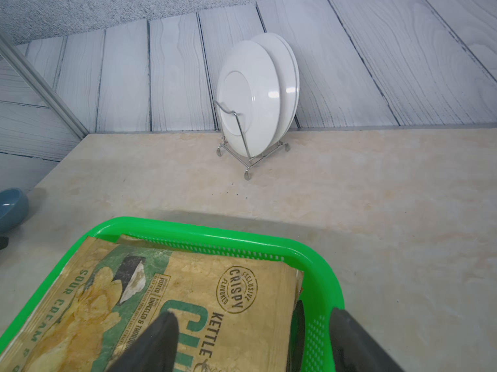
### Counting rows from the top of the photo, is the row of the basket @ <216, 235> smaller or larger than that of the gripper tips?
smaller

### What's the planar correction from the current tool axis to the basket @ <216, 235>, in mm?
52 millimetres to the left, then 93 millimetres down

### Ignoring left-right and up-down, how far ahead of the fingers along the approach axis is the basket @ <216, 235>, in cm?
about 17.3 centimetres

